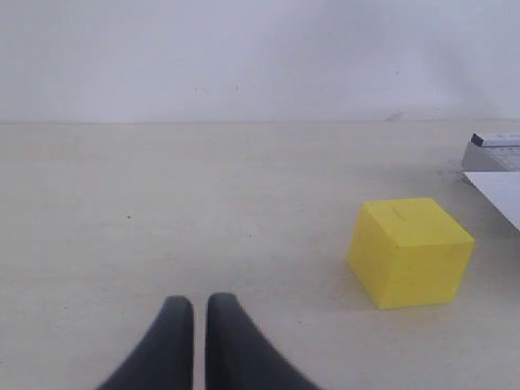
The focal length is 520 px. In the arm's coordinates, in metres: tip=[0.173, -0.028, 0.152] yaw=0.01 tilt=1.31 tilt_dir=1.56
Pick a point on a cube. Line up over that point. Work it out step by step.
Cube: at (409, 249)
Where the gripper would land: below the picture
Offset right in the picture: about 0.152 m
Offset up in the picture: about 0.201 m
Picture right, in the arm's axes = (cos(yaw), sin(yaw)) = (cos(0.01), sin(0.01)) = (1.000, 0.010)
Picture up, in the arm's axes = (-sin(yaw), cos(yaw)) = (-0.010, 1.000)
Move = offset right * picture right + offset up * picture up = 0.152 * (1.000, 0.010) + 0.201 * (-0.010, 1.000) = (0.150, 0.203) m
Goal = tip + move = (0.173, -0.028) + (0.150, 0.203) = (0.323, 0.175) m
Distance to move = sqrt(0.150^2 + 0.203^2) = 0.252 m
Lined up to begin with (within 0.02 m)? 0.252 >= 0.02, so no
